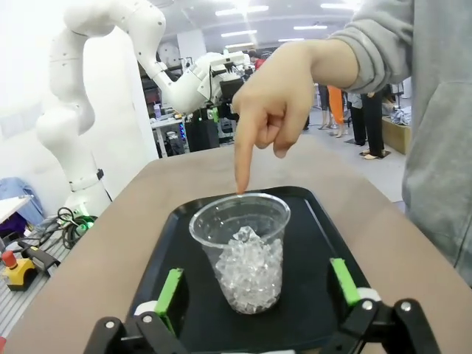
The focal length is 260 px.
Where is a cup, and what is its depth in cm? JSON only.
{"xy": [238, 228], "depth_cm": 27.7}
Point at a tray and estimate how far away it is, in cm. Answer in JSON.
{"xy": [300, 324], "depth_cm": 23.2}
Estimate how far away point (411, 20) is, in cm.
29.9
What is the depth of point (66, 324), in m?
0.258
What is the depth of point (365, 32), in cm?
31.3
